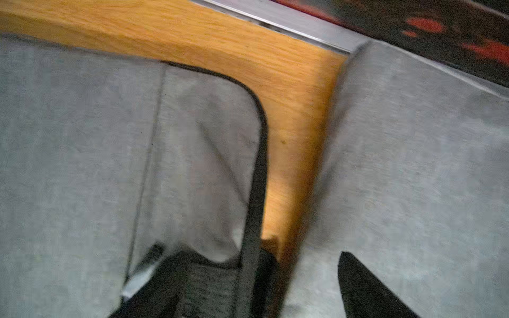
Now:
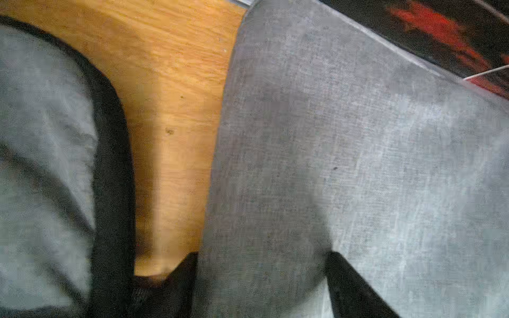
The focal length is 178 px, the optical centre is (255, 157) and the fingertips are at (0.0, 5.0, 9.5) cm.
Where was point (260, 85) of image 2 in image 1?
[360, 112]
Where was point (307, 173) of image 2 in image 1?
[394, 175]
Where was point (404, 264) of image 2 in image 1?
[477, 262]
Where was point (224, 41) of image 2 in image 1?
[323, 78]
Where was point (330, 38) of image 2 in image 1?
[413, 77]
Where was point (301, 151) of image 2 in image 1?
[390, 158]
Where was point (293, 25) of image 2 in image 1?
[384, 69]
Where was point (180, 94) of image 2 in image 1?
[291, 116]
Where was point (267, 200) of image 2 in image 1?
[362, 191]
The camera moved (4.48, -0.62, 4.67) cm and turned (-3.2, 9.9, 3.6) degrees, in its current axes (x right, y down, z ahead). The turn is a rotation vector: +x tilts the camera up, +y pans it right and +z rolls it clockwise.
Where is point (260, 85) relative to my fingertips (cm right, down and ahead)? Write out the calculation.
In image 1: (360, 112)
Lens distortion: small
Corrected for the turn = (360, 112) rotated by (3.2, -9.9, -3.6) degrees = (320, 100)
Shift in x = 320 − 260 = 60 px
Pixels from centre = 320 − 255 = 65 px
Depth = (focal length × move right − pixels from centre × move ahead) / shift = (178 × 4.48 − 65 × 4.67) / 60 = (797.44 − 303.55) / 60 = 493.89 / 60 = 8.2 cm
Right of the camera ≈ 0.2 cm
Down from the camera ≈ -3.1 cm
From the fingertips = (right, down, depth) − fingertips = (0.2, -3.1, 8.2) − (0.0, 5.0, 9.5) = (0.2, -8.1, -1.3) cm
Between the fingers? no
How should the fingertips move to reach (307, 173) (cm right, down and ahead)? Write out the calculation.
In image 1: (394, 175)
Lens distortion: small
Corrected for the turn = (394, 175) rotated by (3.2, -9.9, -3.6) degrees = (350, 157)
Shift in x = 350 − 307 = 43 px
Pixels from centre = 350 − 255 = 95 px
Depth = (focal length × move right − pixels from centre × move ahead) / shift = (178 × 4.48 − 95 × 4.67) / 43 = (797.44 − 443.65) / 43 = 353.79 / 43 = 8.2 cm
Right of the camera = (x − centre x) × depth / focal length = (307 − 255) × 8.2 / 178 = 2.4 cm
Down from the camera = (y − centre y) × depth / focal length = (173 − 157) × 8.2 / 178 = 0.7 cm
From the fingertips = (right, down, depth) − fingertips = (2.4, 0.7, 8.2) − (0.0, 5.0, 9.5) = (2.4, -4.3, -1.3) cm
Between the fingers? no
